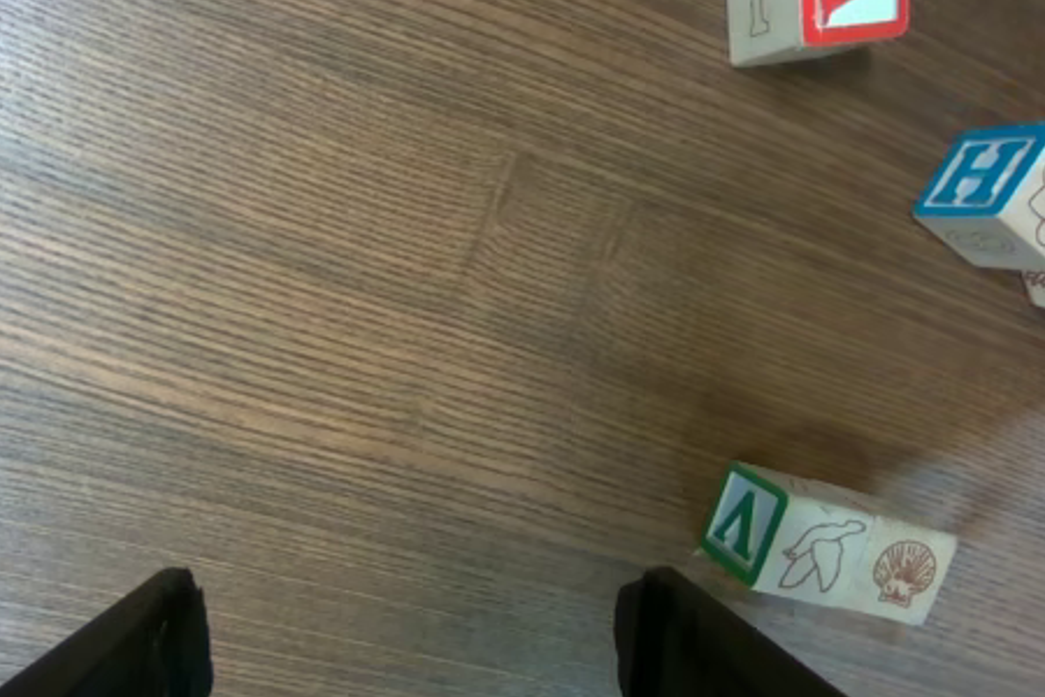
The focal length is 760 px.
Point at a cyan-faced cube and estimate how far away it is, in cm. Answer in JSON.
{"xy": [1022, 191], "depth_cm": 20.1}
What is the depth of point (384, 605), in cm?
22.5
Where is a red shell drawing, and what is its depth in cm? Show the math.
Position in the image: (904, 570)
Opposite edges: (877, 597), (928, 546)
Size in pixels = √((928 - 877)² + (597 - 546)²) = 72 px
Physical size ≈ 2.1 cm
Distance from the camera = focal length · physical size / size in pixels = 760 · 2.1 / 72 = 22.2 cm
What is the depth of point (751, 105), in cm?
21.6
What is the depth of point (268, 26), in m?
0.190
